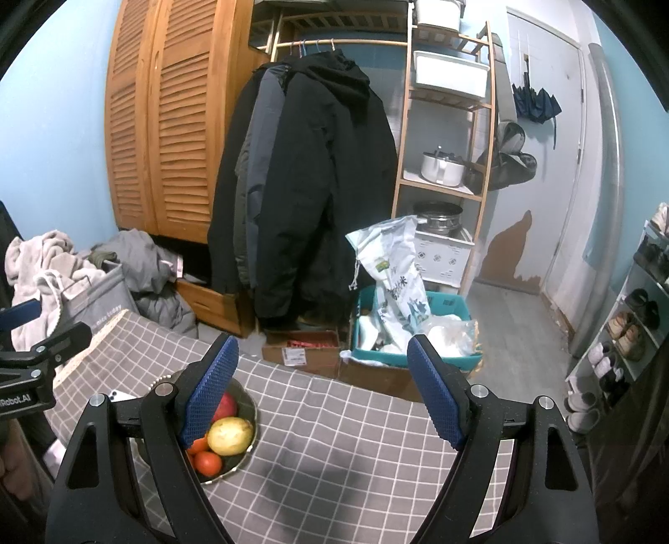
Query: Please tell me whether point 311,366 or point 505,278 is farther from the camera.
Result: point 505,278
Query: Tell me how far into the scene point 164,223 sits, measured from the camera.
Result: about 0.867 meters
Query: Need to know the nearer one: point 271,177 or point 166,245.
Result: point 271,177
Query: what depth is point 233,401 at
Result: about 0.393 meters
